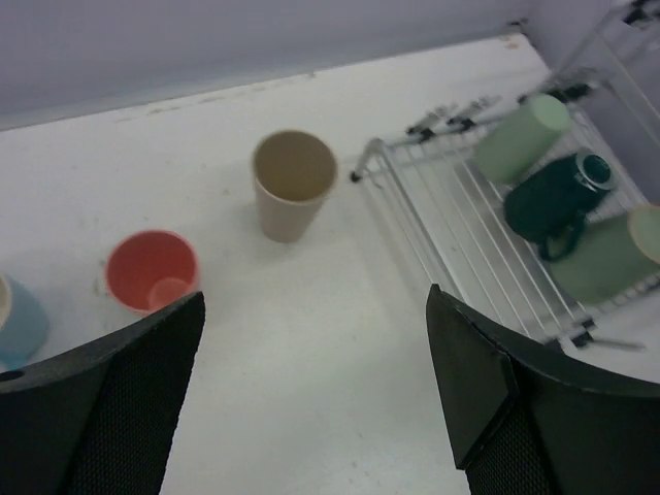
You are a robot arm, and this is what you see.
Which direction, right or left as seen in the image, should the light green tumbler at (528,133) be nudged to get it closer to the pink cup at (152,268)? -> left
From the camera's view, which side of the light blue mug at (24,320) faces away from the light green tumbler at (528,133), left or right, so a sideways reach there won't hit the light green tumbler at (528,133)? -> left
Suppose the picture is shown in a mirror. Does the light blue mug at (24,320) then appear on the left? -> no
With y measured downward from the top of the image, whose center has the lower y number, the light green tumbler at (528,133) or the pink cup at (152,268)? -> the light green tumbler
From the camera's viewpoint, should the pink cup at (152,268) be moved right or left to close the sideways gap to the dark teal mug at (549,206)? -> right
